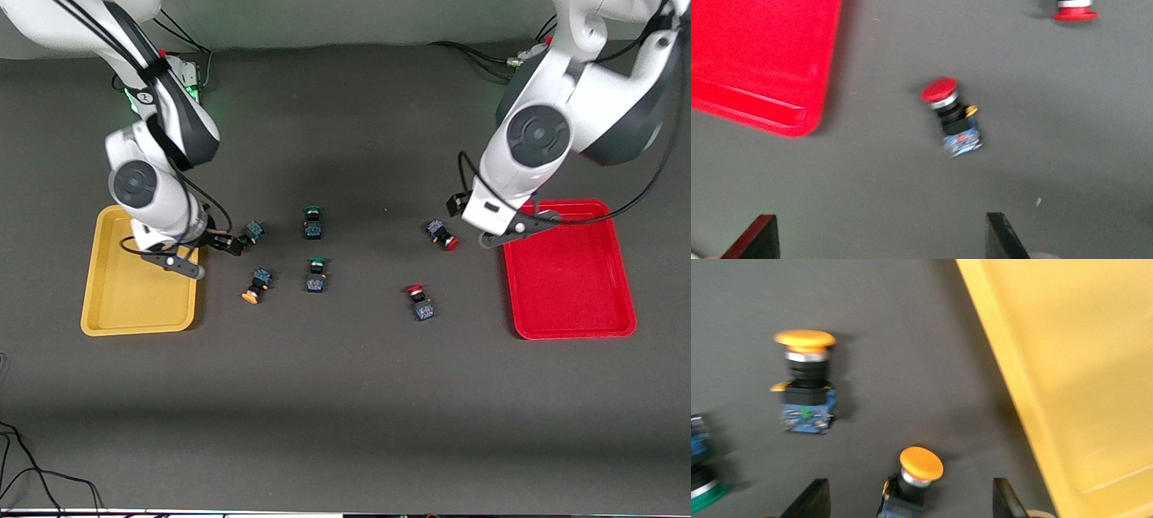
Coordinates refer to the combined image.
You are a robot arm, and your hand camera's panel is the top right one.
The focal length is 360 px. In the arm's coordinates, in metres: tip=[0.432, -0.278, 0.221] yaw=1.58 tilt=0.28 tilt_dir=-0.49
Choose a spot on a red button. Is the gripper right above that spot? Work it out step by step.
Red button: at (954, 117)
Where the gripper would land: (922, 96)
Offset right in the image: about 0.032 m
Offset up in the image: about -0.020 m
Image right, in the arm's axes = (cos(yaw), sin(yaw)) = (cos(1.58), sin(1.58)) = (-0.009, 1.000)
Image up, in the arm's axes = (-sin(yaw), cos(yaw)) = (-1.000, -0.009)
Move = offset right * image right + offset up * image up = 0.032 * (-0.009, 1.000) + (-0.020) * (-1.000, -0.009) = (0.020, 0.032) m
New position = tip + move = (0.432, -0.278) + (0.020, 0.032) = (0.452, -0.246) m
Length of the move = sqrt(0.020^2 + 0.032^2) = 0.038 m
Lined up (within 0.02 m)? 0.038 >= 0.02, so no
